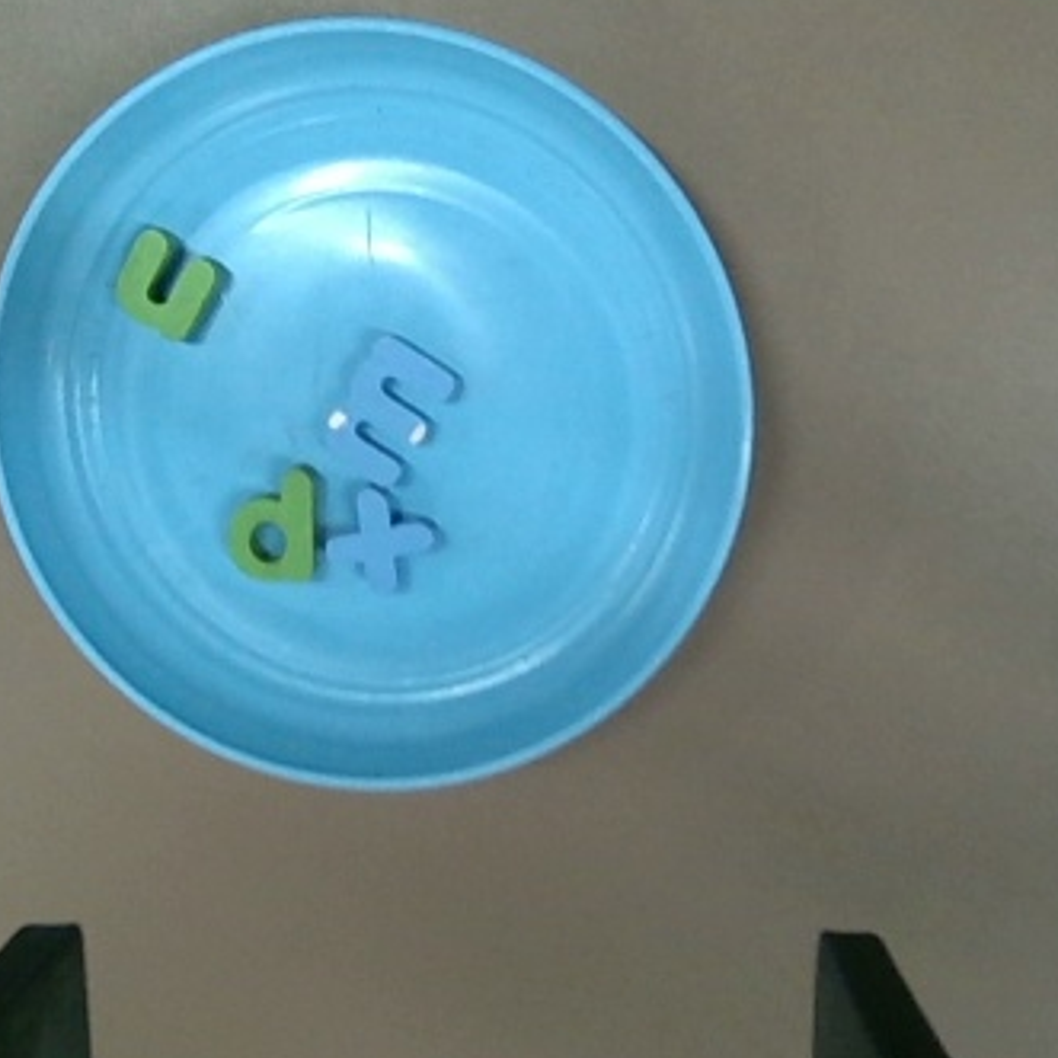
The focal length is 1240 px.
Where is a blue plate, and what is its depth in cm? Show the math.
Location: (423, 286)
Edges: (367, 20), (367, 784)
Apparent size = 784 - 20 = 764 px
Real size ≈ 19.8 cm
Distance from the camera = focal length · real size / apparent size = 1240 · 19.8 / 764 = 32.1 cm
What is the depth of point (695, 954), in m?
0.38
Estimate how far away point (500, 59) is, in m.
0.29
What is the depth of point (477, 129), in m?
0.32
